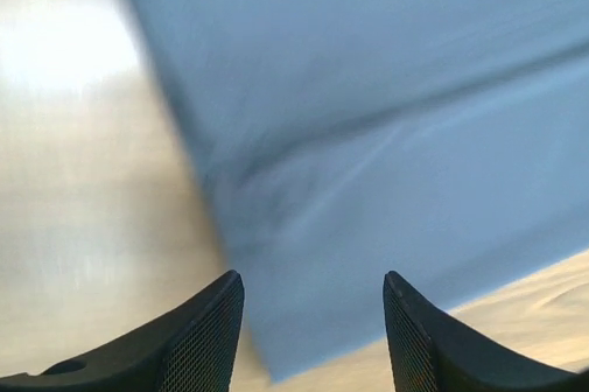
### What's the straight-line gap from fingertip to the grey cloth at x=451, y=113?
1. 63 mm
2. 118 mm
2. 118 mm

